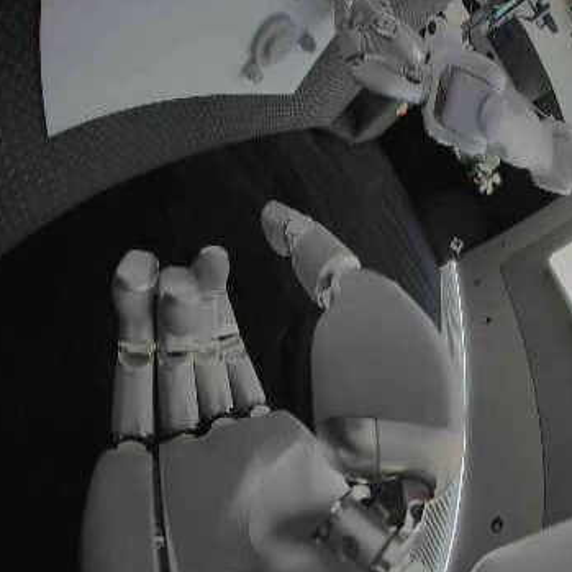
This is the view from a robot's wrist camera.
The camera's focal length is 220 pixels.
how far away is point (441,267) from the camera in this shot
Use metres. About 2.889 m.
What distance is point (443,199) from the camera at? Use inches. That's 98.4 in.
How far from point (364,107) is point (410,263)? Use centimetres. That's roughly 128.1 cm.
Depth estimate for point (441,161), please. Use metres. It's 2.315 m away.
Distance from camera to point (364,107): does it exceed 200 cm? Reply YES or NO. NO
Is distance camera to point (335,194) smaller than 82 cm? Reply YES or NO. NO
